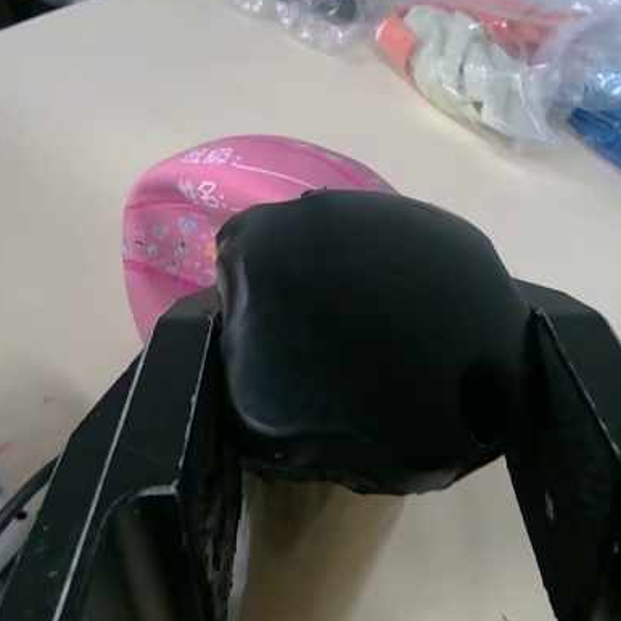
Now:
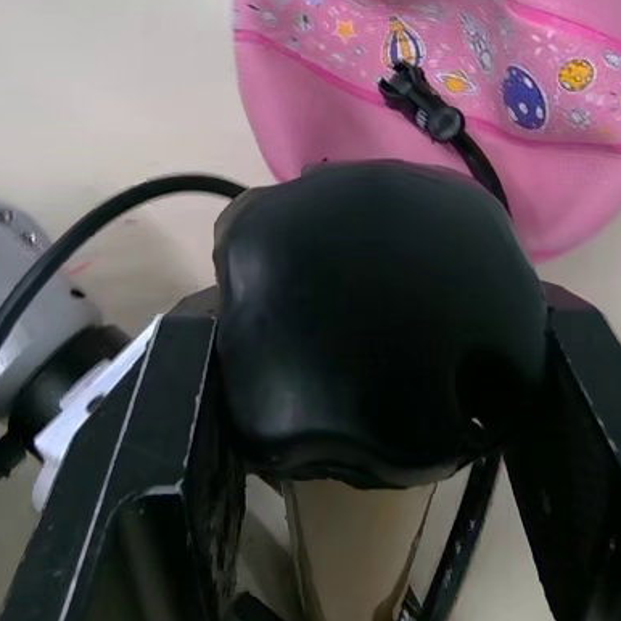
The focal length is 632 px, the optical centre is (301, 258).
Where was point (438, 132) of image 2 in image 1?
hidden
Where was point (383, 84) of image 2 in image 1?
hidden
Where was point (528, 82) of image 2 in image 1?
hidden
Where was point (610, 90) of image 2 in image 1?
hidden
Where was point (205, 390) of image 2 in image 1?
on the gripper
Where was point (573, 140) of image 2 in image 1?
hidden
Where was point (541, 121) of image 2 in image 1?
hidden
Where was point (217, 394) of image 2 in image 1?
on the gripper
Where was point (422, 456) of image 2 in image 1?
on the gripper
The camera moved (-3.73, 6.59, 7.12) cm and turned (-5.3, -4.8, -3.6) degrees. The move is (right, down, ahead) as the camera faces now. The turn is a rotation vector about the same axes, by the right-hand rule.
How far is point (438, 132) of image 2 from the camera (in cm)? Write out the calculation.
Same point in image 1: hidden, so can't triangulate
Depth ≈ 24.8 cm
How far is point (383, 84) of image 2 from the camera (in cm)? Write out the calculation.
Same point in image 1: hidden, so can't triangulate
Depth ≈ 26.0 cm
